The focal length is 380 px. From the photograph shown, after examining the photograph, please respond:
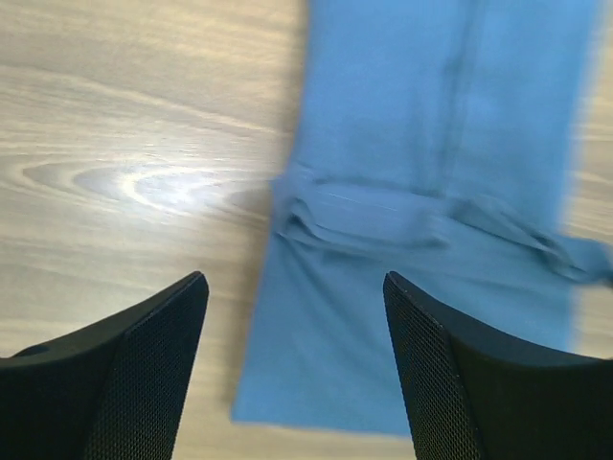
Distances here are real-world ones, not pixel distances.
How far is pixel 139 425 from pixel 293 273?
0.17 m

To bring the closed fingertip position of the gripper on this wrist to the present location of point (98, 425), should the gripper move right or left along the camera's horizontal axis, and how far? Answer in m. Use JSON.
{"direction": "left", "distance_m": 0.036}

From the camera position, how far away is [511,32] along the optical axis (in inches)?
11.01

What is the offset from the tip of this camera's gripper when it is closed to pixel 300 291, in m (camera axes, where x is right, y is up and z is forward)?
(0.000, -0.023, 0.111)

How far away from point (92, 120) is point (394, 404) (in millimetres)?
282

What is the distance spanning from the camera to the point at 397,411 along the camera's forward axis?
27.6 centimetres

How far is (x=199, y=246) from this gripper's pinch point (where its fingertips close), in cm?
11.7

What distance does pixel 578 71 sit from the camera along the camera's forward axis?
0.29 metres

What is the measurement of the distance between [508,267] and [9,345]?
0.35 meters

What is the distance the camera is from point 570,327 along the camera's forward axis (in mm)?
305

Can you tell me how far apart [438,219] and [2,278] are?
289mm

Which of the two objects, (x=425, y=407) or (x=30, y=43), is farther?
(x=30, y=43)

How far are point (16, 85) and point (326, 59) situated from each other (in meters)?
0.19

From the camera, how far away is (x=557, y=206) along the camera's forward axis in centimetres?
29.7

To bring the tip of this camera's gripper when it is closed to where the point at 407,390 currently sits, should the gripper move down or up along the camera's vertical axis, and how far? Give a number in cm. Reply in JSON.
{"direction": "down", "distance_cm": 3.3}

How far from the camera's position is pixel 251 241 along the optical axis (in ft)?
0.83

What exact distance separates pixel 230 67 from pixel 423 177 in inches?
6.06

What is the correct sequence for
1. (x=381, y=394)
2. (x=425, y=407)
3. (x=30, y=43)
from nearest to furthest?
1. (x=425, y=407)
2. (x=30, y=43)
3. (x=381, y=394)

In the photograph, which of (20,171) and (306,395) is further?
(306,395)

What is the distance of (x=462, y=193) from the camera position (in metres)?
0.28

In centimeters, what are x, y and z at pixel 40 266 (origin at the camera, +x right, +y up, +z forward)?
(-16.6, -1.9, 22.9)

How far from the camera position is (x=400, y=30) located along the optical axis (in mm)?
264

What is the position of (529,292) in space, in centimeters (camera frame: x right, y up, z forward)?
(17.5, -4.6, 29.5)

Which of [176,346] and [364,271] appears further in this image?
[364,271]

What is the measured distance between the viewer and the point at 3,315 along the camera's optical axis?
22.7 cm

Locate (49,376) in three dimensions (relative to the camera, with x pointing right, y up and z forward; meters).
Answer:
(-0.042, -0.023, 0.060)

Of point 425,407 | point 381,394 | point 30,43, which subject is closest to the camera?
point 425,407
